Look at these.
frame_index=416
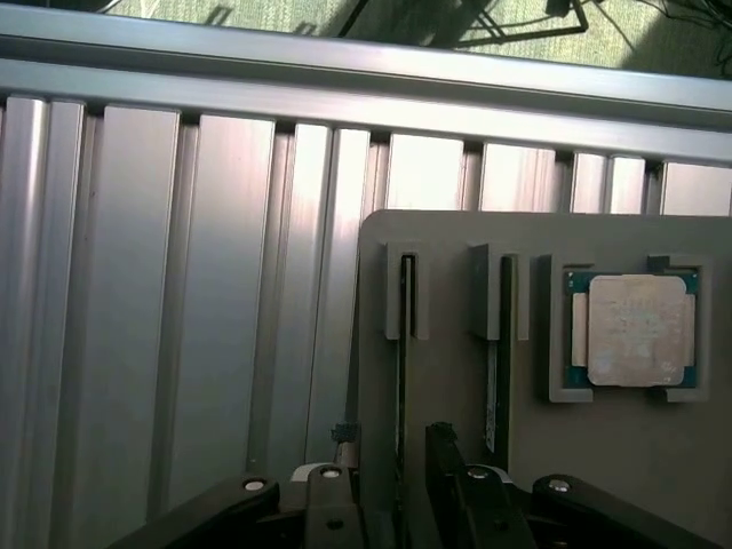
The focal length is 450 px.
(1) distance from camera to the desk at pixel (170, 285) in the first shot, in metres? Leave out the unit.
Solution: 0.188
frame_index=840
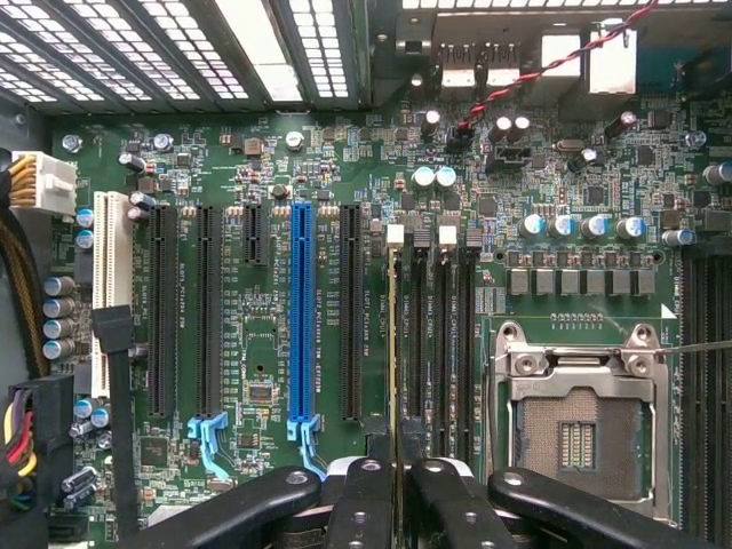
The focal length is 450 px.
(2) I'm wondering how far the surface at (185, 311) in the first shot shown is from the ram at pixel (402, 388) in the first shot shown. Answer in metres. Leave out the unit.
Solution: 0.095
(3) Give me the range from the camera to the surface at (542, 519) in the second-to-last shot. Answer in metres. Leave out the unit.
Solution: 0.093
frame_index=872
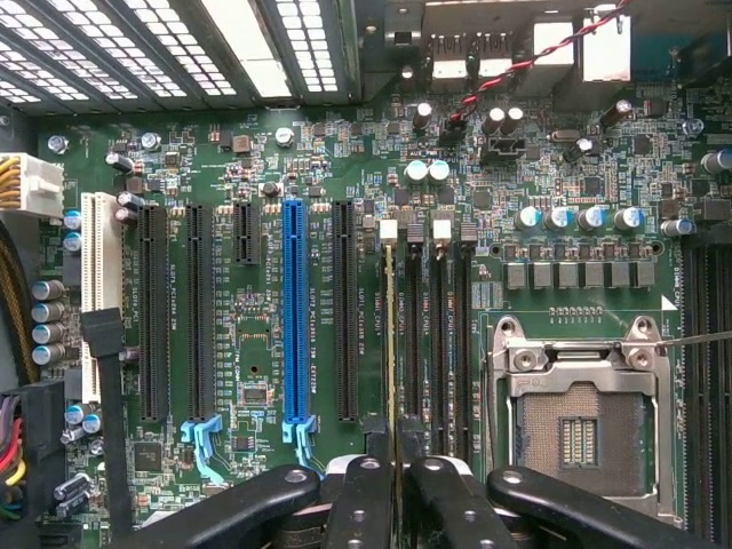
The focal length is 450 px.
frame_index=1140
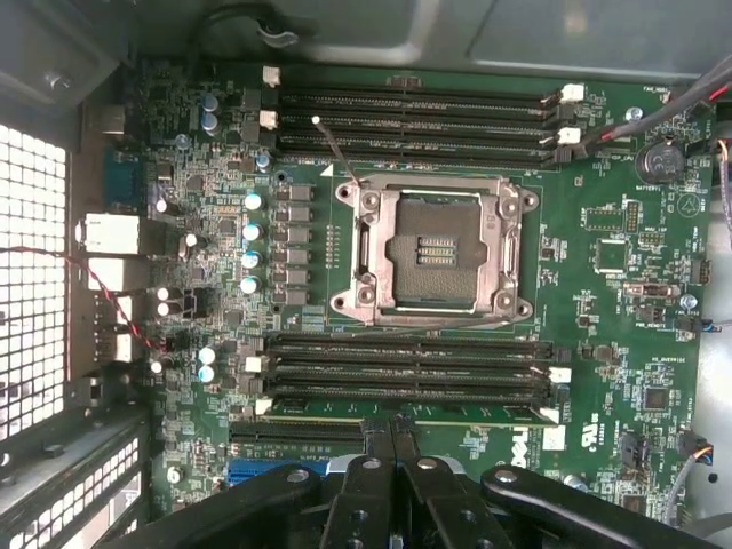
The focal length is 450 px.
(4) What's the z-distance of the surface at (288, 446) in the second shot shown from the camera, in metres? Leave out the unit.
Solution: 0.195
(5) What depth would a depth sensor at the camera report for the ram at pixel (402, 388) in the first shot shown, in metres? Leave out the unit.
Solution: 0.162
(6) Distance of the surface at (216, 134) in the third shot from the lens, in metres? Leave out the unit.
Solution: 0.193
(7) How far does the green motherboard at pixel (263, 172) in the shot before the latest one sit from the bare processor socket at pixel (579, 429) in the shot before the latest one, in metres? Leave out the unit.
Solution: 0.170
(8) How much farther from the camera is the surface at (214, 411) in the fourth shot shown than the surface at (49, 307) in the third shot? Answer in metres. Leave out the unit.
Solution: 0.042
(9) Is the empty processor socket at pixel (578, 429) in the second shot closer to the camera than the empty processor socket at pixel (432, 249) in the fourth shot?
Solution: Yes.
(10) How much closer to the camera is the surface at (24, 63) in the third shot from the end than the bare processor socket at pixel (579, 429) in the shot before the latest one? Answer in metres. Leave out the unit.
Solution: 0.028
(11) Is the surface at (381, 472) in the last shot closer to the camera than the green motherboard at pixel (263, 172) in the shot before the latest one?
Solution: Yes.
